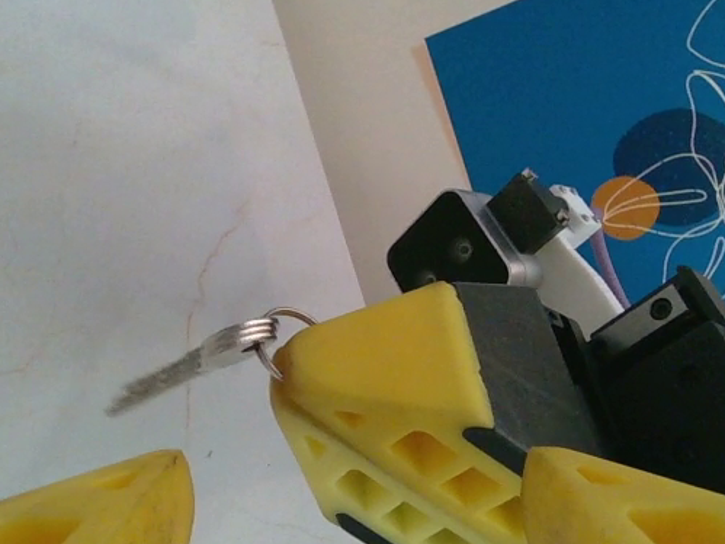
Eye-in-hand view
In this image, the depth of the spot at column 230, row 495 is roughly 27.1 centimeters.
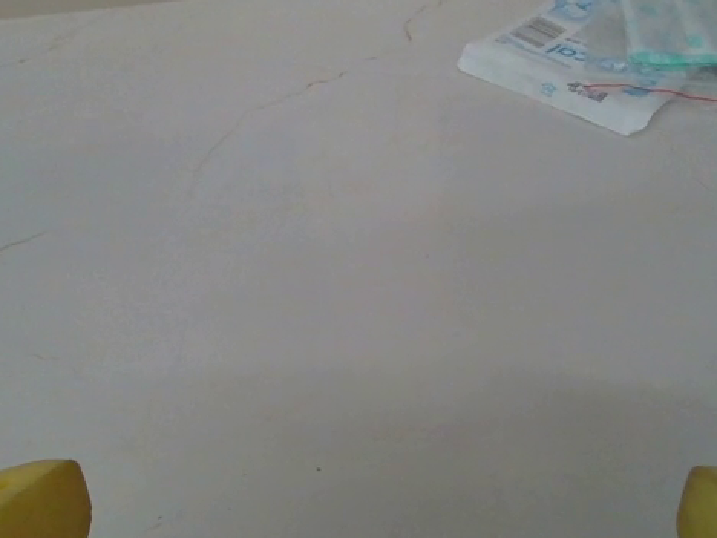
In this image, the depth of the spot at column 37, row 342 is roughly 21.8 centimeters.
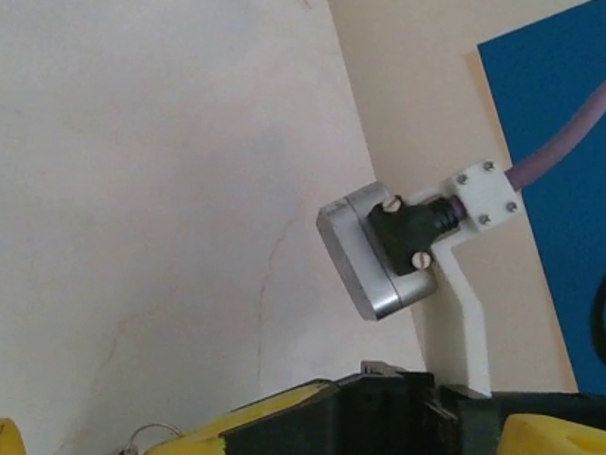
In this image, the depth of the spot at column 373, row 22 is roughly 68.2 centimeters.
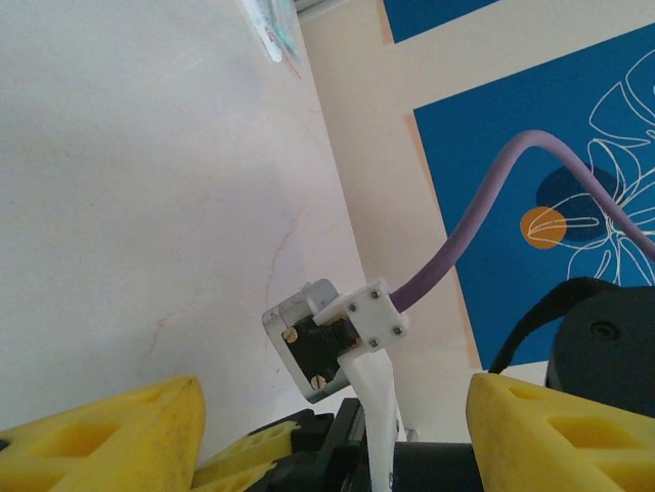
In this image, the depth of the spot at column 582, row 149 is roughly 55.9 centimeters.
